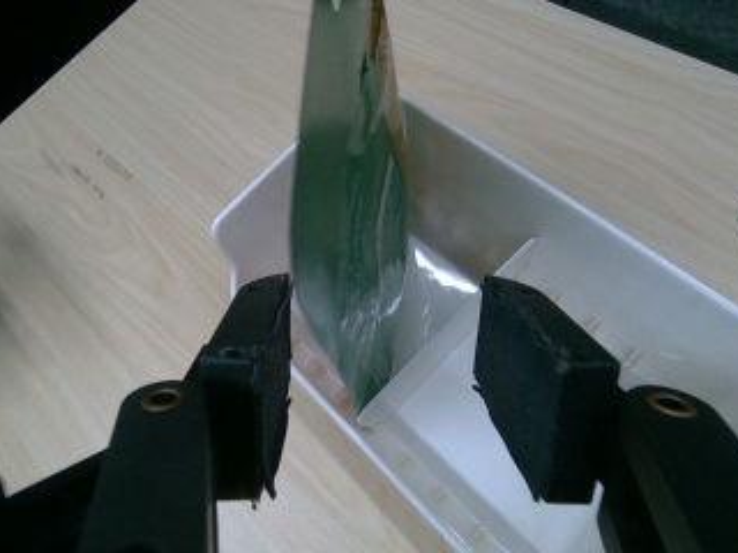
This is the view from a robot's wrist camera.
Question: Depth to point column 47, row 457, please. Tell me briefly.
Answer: Point column 47, row 457 has a depth from the camera of 31.8 cm.

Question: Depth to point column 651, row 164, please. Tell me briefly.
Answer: Point column 651, row 164 has a depth from the camera of 33.0 cm.

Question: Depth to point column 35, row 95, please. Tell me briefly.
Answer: Point column 35, row 95 has a depth from the camera of 45.4 cm.

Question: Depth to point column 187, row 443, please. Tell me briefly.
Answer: Point column 187, row 443 has a depth from the camera of 5.9 cm.

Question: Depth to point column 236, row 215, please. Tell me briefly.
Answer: Point column 236, row 215 has a depth from the camera of 25.9 cm.

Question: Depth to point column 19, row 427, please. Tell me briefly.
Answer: Point column 19, row 427 has a depth from the camera of 33.0 cm.

